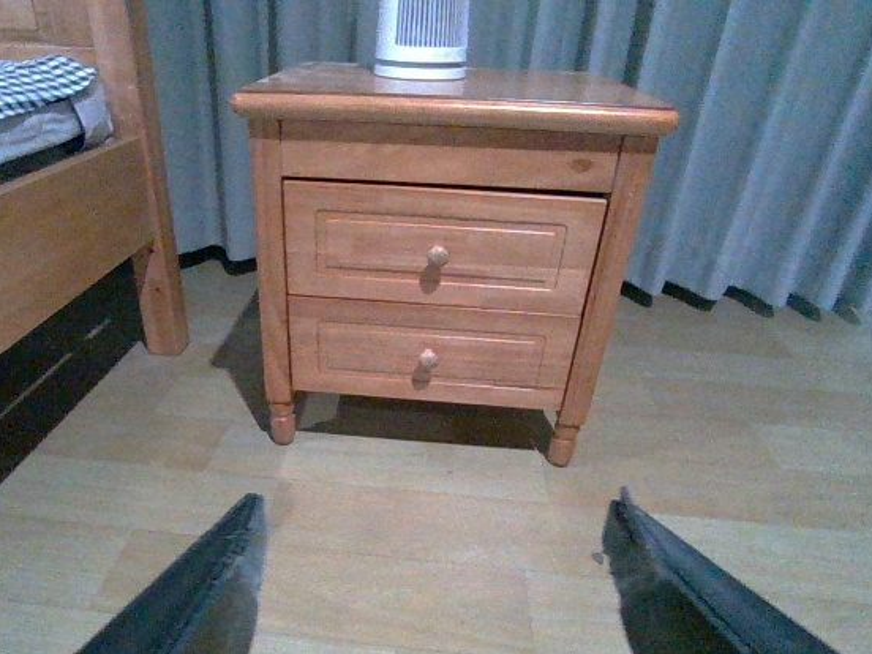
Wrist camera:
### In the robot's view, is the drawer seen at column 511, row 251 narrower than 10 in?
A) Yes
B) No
A) Yes

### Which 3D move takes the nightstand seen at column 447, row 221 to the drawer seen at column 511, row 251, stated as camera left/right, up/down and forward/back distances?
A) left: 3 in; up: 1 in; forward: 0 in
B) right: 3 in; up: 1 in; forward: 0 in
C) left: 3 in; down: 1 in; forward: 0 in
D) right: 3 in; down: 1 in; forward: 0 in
D) right: 3 in; down: 1 in; forward: 0 in

